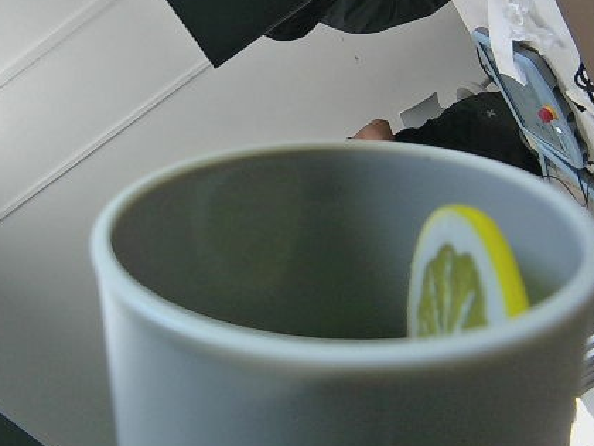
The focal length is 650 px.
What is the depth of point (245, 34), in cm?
67.8
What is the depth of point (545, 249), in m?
0.12
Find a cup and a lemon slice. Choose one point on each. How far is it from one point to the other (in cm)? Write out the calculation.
Cup: pixel (268, 368), depth ≈ 8.0 cm
Lemon slice: pixel (466, 286), depth ≈ 12.5 cm
Difference across the image ≈ 3.7 cm
Depth difference = 12.5 − 8.0 = 4.5 cm
Total distance = √(difference across the image² + depth difference²) = √(3.7² + 4.5²) = 5.8 cm
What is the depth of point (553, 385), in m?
0.09
